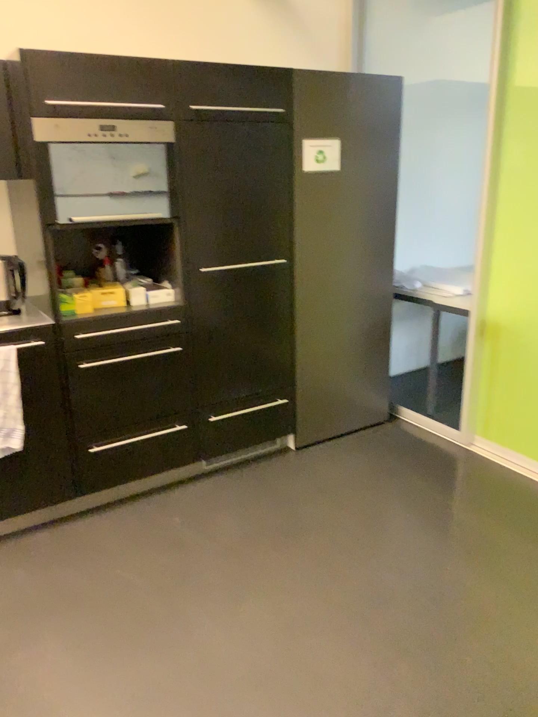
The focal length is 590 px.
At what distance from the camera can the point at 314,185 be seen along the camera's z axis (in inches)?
113

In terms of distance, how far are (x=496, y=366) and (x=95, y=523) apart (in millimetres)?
2090

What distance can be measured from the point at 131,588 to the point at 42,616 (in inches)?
12.2

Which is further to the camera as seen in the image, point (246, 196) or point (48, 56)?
point (246, 196)

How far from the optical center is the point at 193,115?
97.1 inches

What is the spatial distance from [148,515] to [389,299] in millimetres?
1858

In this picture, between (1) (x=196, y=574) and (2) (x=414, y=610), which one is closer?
(2) (x=414, y=610)

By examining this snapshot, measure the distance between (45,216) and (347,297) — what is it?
1577 mm

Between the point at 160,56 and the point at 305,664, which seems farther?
the point at 160,56

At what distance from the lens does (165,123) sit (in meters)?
2.41

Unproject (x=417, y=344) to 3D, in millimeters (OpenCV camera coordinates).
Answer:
(1120, -46, 4445)

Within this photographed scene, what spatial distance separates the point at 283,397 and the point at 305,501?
58cm

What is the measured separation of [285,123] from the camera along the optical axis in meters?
2.70

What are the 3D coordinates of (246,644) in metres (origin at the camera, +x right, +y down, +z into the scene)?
(-0.07, 0.94, 1.91)

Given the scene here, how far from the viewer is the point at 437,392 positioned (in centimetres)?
437

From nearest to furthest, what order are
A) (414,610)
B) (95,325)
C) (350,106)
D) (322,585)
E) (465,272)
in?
(414,610) → (322,585) → (95,325) → (350,106) → (465,272)

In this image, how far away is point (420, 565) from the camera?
2.27 meters

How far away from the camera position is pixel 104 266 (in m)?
2.79

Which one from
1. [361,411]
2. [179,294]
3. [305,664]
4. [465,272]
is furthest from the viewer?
[465,272]

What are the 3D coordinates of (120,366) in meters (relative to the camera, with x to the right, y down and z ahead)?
(-0.64, 0.07, 2.56)

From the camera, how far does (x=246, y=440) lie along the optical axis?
120 inches

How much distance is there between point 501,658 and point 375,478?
3.79 ft

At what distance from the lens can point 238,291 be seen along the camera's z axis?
280 centimetres
